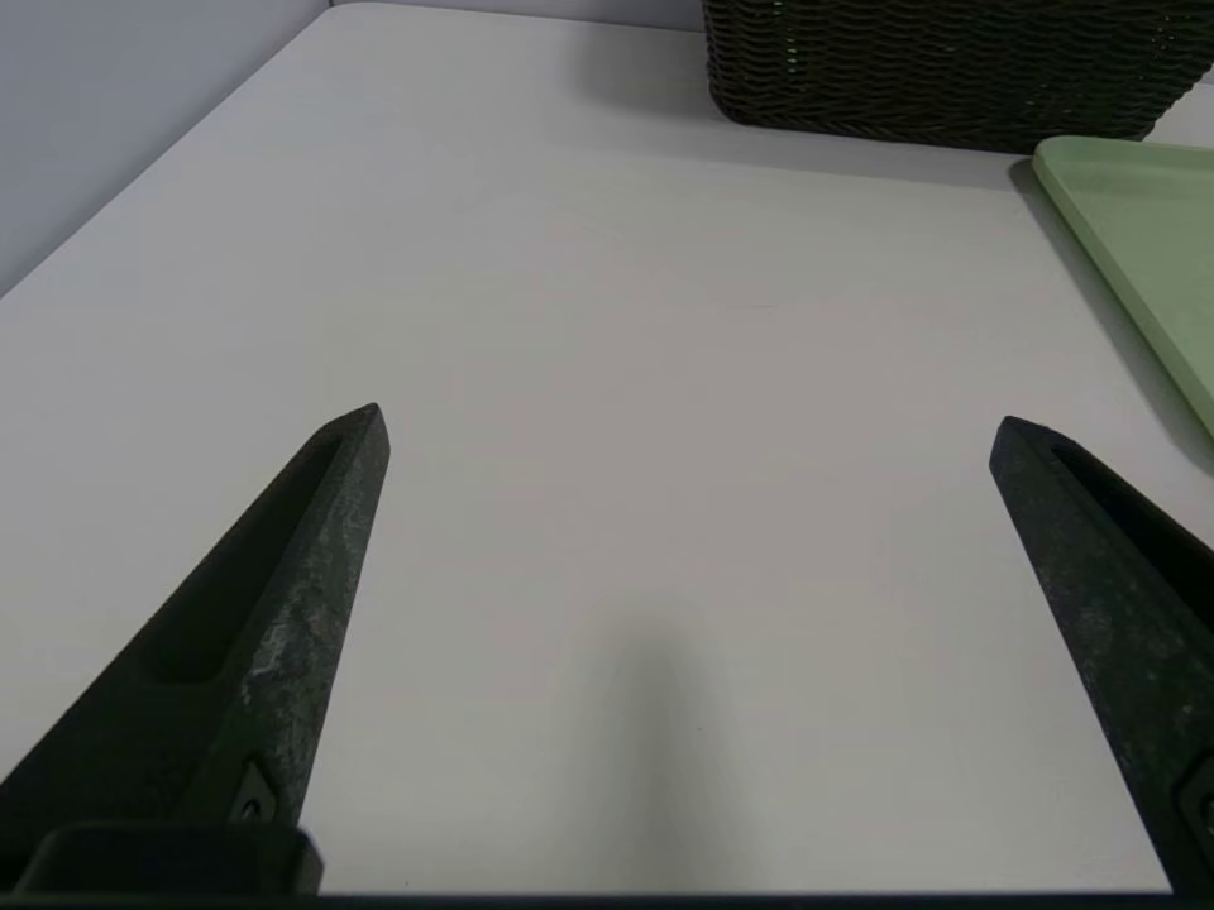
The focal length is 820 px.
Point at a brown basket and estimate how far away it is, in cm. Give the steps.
Location: (976, 73)
Opposite edges: (710, 76), (1200, 76)
Apparent span = 1200 - 710 = 490 px
Physical span ≈ 24.0 cm
Distance = focal length × physical span / apparent span = 820 × 24.0 / 490 = 40.2 cm
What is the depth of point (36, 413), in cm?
25.1
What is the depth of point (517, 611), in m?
0.21
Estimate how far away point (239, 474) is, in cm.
23.8
